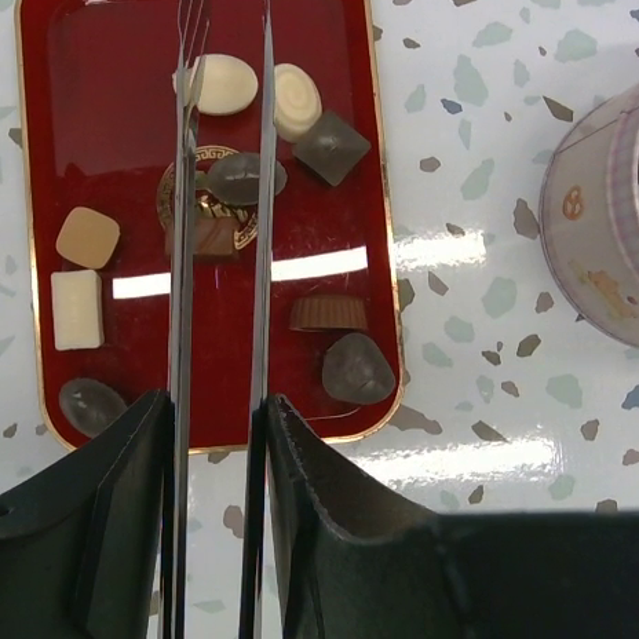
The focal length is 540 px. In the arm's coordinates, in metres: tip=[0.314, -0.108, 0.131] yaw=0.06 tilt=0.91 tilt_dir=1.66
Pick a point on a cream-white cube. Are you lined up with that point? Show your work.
Cream-white cube: at (76, 288)
Where the gripper would land, going straight down: (234, 380)
Offset right in the image ~ -0.072 m
Offset up in the image ~ 0.042 m
Image right, in the arm's axes = (cos(yaw), sin(yaw)) = (cos(0.06), sin(0.06)) = (0.998, 0.060)
Image up, in the arm's axes = (-sin(yaw), cos(yaw)) = (-0.060, 0.998)
Move = offset right * image right + offset up * image up = -0.072 * (0.998, 0.060) + 0.042 * (-0.060, 0.998) = (-0.074, 0.038) m
Goal = tip + move = (0.314, -0.108) + (-0.074, 0.038) = (0.240, -0.070) m
Distance to move = sqrt((-0.074)**2 + 0.038**2) = 0.083 m
Lined up (within 0.02 m)? 0.083 >= 0.02, so no
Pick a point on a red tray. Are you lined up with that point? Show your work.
Red tray: at (97, 37)
Where the gripper would land, going straight down: (234, 380)
Offset right in the image ~ -0.070 m
Offset up in the image ~ 0.172 m
Image right, in the arm's axes = (cos(yaw), sin(yaw)) = (cos(0.06), sin(0.06)) = (0.998, 0.060)
Image up, in the arm's axes = (-sin(yaw), cos(yaw)) = (-0.060, 0.998)
Move = offset right * image right + offset up * image up = -0.070 * (0.998, 0.060) + 0.172 * (-0.060, 0.998) = (-0.080, 0.167) m
Goal = tip + move = (0.314, -0.108) + (-0.080, 0.167) = (0.234, 0.059) m
Distance to move = sqrt((-0.080)**2 + 0.167**2) = 0.185 m
Lined up (within 0.02 m)? 0.185 >= 0.02, so no
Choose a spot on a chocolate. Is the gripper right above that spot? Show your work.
Chocolate: at (329, 148)
Where the gripper would land, going straight down: (234, 380)
Offset right in the image ~ 0.045 m
Offset up in the image ~ 0.108 m
Image right, in the arm's axes = (cos(yaw), sin(yaw)) = (cos(0.06), sin(0.06)) = (0.998, 0.060)
Image up, in the arm's axes = (-sin(yaw), cos(yaw)) = (-0.060, 0.998)
Move = offset right * image right + offset up * image up = 0.045 * (0.998, 0.060) + 0.108 * (-0.060, 0.998) = (0.038, 0.110) m
Goal = tip + move = (0.314, -0.108) + (0.038, 0.110) = (0.352, 0.002) m
Distance to move = sqrt(0.038**2 + 0.110**2) = 0.116 m
Lined up (within 0.02 m)? 0.116 >= 0.02, so no
